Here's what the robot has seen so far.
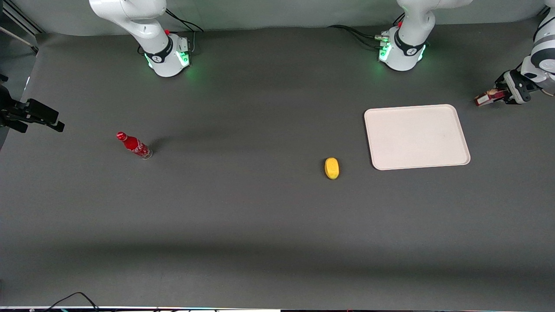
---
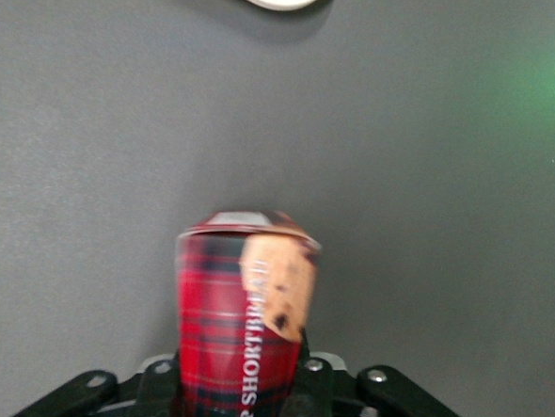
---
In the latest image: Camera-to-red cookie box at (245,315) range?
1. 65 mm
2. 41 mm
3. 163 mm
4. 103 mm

4

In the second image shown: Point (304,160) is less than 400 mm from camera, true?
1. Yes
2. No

1

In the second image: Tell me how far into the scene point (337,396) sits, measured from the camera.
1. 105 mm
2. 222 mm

1

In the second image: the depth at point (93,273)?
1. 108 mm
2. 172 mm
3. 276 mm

2

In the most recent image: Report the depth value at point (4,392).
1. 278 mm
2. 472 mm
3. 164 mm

3

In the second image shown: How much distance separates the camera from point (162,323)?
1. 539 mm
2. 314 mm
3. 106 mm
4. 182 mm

4

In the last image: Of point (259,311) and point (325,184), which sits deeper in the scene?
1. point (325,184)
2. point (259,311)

1

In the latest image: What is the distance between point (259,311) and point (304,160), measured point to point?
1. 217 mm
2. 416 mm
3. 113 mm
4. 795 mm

3

